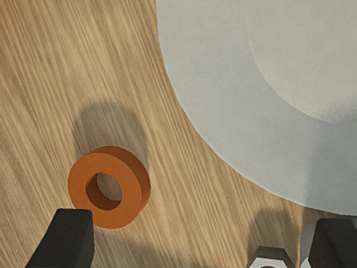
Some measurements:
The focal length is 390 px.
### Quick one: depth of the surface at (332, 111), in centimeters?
25.8 centimeters.

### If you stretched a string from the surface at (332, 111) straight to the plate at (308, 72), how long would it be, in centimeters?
3.0 centimeters.

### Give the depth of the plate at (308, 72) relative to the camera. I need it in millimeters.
256 millimeters.

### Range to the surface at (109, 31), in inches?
11.6 inches.

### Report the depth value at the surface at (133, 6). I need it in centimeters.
28.3 centimeters.

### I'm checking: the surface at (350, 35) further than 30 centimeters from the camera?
No.

